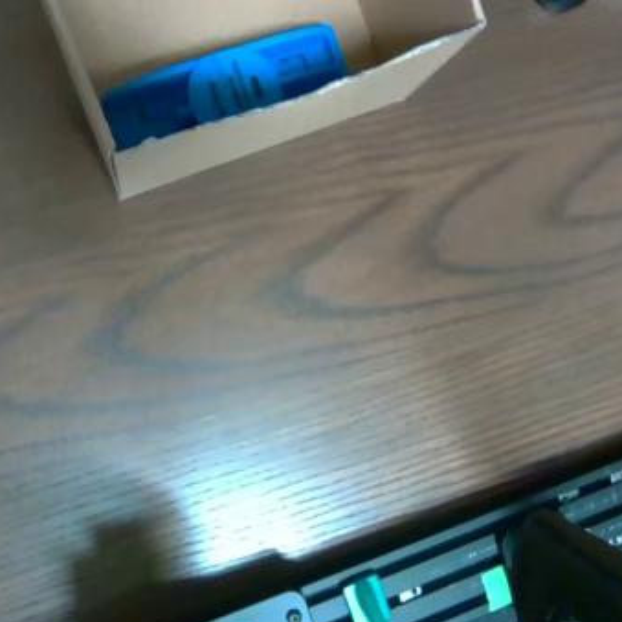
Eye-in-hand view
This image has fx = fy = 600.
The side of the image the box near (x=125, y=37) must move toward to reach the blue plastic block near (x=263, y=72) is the right.
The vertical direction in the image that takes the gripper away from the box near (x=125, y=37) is down.
